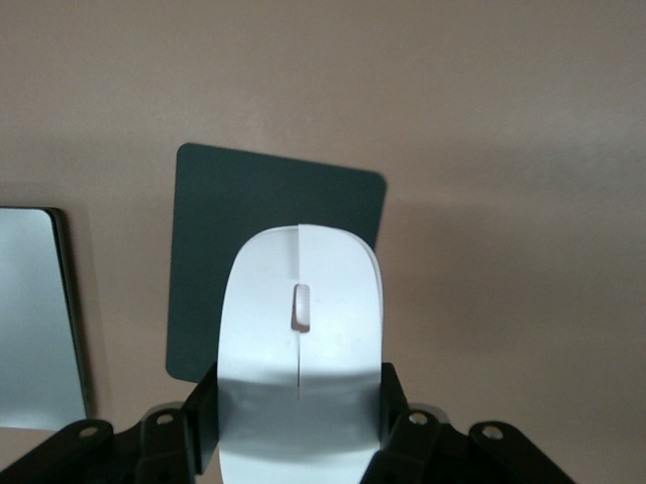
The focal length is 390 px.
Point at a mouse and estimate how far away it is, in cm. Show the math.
Position in the image: (299, 347)
Edges: (218, 353), (381, 353)
Apparent span = 381 - 218 = 163 px
True span ≈ 5.6 cm
Distance = focal length · true span / apparent span = 390 · 5.6 / 163 = 13.4 cm
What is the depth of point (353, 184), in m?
0.292
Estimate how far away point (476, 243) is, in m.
0.294
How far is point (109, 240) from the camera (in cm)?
32.5
